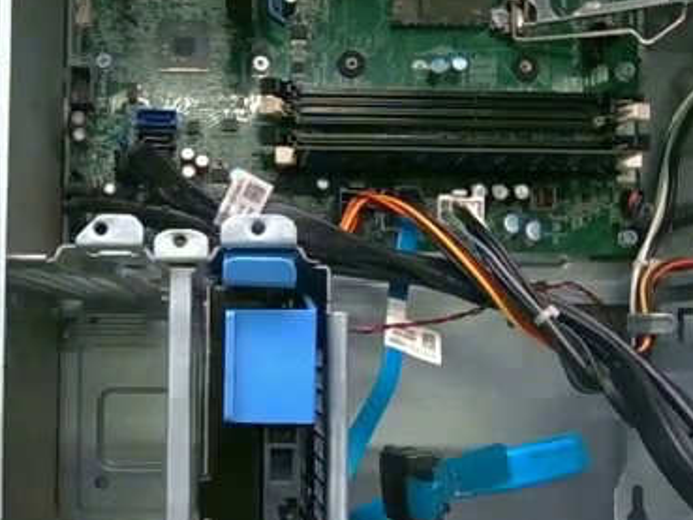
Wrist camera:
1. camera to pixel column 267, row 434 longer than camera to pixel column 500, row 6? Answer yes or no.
No
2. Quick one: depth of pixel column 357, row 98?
319 mm
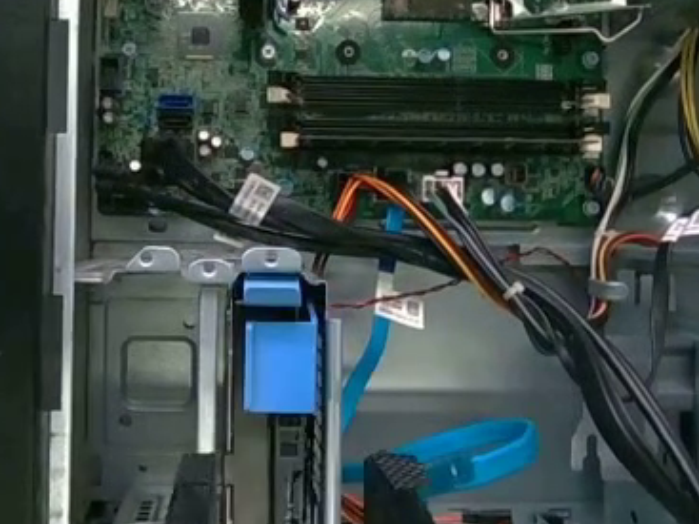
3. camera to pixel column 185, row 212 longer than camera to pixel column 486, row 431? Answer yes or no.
Yes
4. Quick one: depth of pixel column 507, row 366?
399 mm
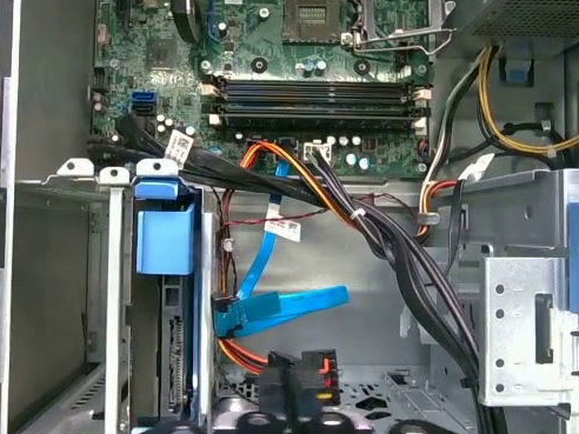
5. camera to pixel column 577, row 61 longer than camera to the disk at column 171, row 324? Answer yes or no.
Yes
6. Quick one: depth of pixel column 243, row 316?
247 mm
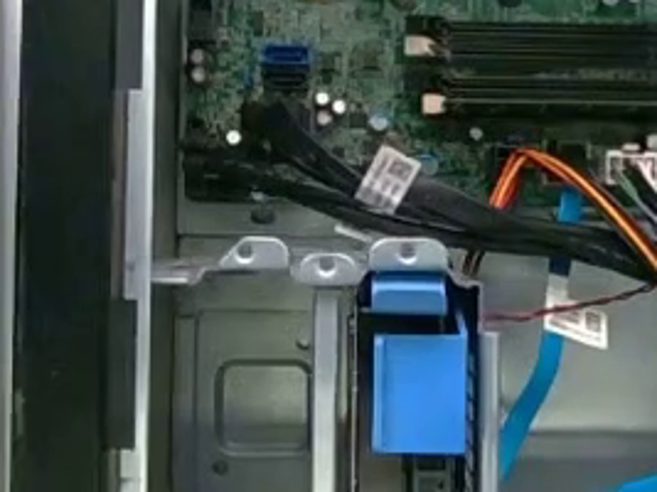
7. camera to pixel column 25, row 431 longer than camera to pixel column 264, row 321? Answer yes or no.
No
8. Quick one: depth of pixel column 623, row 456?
376 mm
